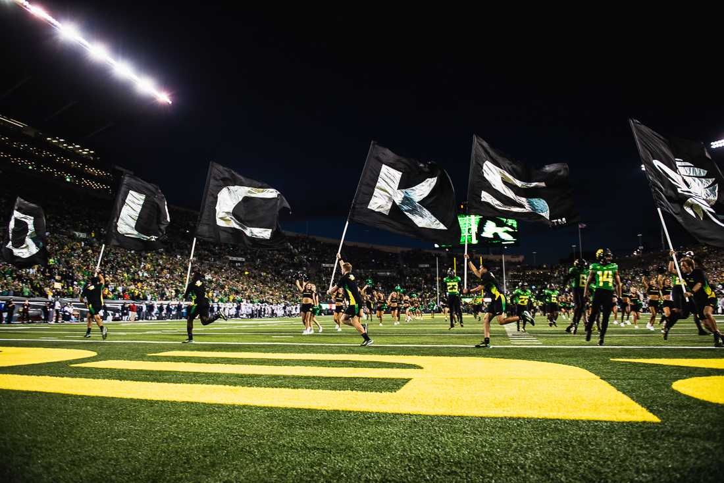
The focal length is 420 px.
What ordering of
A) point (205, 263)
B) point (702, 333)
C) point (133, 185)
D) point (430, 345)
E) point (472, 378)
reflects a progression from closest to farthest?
1. point (472, 378)
2. point (430, 345)
3. point (702, 333)
4. point (133, 185)
5. point (205, 263)

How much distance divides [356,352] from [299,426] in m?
4.86

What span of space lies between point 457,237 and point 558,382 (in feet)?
21.4

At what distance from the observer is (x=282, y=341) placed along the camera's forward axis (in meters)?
10.5

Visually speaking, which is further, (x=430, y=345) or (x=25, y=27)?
(x=25, y=27)

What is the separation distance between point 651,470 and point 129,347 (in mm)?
9122

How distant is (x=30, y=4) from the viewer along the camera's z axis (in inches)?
730

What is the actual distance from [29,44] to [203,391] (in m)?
26.9

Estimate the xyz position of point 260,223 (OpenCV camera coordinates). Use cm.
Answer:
(-323, -58, 1344)

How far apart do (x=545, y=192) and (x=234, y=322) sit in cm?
1968

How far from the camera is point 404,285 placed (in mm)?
68688

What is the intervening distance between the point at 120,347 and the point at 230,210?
18.1ft

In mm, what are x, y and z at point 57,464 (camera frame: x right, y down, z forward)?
(-1596, 1172, 2201)

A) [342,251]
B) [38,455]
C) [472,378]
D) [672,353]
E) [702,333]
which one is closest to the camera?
[38,455]

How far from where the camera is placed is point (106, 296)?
25000 millimetres

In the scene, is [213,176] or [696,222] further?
[213,176]

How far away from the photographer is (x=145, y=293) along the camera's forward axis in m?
31.3

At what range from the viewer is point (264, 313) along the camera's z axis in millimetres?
38062

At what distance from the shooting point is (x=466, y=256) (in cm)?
898

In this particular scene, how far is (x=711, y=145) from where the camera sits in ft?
46.1

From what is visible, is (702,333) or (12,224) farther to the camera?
(12,224)

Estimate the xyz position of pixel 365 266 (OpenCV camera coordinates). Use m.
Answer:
(0.63, 4.33, 73.56)

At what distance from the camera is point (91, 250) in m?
36.1
